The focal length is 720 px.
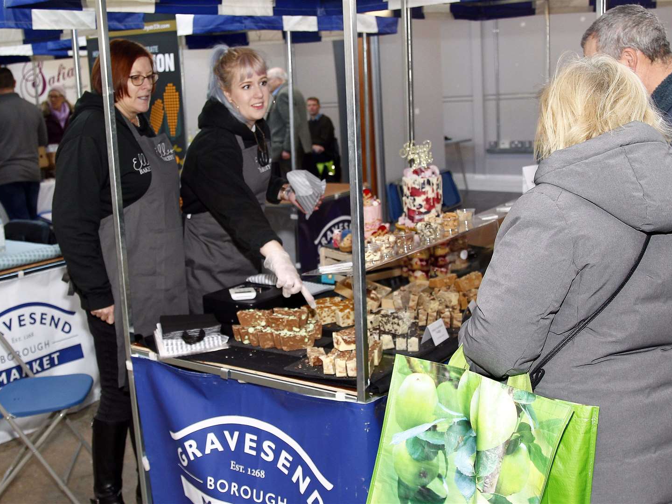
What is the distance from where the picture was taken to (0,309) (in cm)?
382

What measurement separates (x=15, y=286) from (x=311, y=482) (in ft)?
8.00

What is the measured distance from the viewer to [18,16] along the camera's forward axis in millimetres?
3291

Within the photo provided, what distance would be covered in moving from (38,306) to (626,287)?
333cm

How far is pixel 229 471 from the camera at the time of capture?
2.33 meters

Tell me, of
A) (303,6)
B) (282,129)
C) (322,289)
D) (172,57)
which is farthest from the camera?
(282,129)

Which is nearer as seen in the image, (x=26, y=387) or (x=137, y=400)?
(x=137, y=400)

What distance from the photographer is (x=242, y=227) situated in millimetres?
2511

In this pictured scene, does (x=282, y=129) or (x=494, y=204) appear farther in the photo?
(x=494, y=204)

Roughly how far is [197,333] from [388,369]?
703 millimetres

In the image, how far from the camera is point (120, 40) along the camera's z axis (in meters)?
2.66

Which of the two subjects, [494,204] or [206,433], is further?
[494,204]

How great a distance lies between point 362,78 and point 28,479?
19.2 feet

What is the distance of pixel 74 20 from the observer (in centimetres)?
372

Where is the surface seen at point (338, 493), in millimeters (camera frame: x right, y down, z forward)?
(6, 696, 2084)

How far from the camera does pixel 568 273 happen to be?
58.0 inches

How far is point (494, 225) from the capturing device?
2927 mm

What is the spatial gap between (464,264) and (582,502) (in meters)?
1.47

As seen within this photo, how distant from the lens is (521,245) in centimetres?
148

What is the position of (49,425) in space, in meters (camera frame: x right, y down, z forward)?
(-1.29, 0.79, 3.26)

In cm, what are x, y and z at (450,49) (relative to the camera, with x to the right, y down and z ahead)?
(180, -319, 1141)

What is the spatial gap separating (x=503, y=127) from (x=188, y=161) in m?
8.99

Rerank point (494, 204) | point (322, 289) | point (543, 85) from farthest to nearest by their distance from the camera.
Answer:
point (494, 204)
point (322, 289)
point (543, 85)
